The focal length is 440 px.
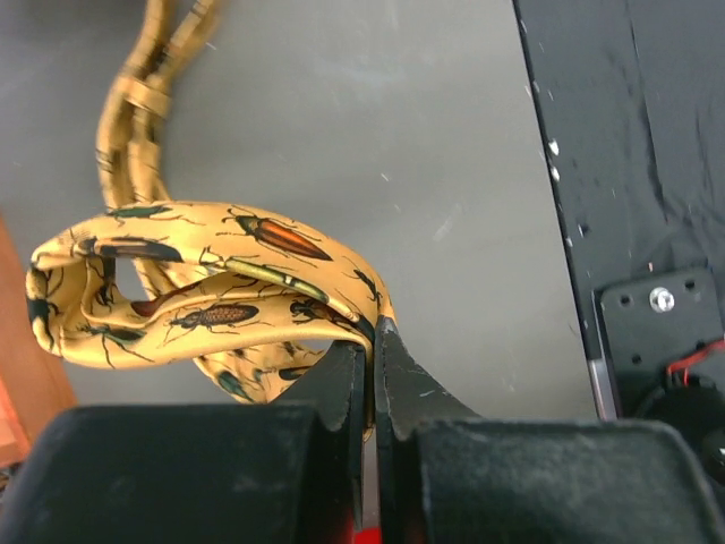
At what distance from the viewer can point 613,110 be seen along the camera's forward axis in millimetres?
270

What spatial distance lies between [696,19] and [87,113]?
0.39 metres

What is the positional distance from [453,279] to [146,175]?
213 millimetres

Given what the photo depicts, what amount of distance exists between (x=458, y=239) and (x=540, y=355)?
9.6 cm

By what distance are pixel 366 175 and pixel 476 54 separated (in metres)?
0.10

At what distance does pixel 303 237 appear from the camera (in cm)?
13.0

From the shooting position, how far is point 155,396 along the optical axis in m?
0.32

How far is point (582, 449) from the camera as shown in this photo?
3.2cm

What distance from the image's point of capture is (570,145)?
277 millimetres

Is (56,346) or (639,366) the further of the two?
(639,366)

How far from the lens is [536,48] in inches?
10.68

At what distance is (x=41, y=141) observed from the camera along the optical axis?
11.99 inches

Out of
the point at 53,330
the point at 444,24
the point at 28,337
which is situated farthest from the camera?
the point at 28,337

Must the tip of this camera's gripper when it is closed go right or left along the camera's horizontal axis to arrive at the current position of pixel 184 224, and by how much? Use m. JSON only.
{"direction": "left", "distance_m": 0.050}

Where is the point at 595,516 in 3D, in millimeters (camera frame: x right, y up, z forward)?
(15, -16, 29)

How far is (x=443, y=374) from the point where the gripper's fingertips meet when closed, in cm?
17.1

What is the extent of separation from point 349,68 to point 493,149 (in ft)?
0.35

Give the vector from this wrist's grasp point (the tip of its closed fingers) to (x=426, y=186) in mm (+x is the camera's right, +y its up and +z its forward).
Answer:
(37, 75, 140)

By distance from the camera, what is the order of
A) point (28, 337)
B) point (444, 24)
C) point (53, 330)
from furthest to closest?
point (28, 337)
point (444, 24)
point (53, 330)

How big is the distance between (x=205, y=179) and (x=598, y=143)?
0.841 feet

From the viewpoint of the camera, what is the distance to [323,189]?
294mm

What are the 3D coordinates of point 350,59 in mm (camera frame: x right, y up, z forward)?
(-11, 137, 282)

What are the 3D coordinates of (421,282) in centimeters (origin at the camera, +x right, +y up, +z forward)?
(3.6, -0.7, 29.7)

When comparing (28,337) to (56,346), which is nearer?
(56,346)

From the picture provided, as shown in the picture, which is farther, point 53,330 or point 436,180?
point 436,180

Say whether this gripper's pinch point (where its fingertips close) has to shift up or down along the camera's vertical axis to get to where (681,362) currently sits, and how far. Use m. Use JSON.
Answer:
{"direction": "down", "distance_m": 0.038}

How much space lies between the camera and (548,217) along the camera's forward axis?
0.28 metres
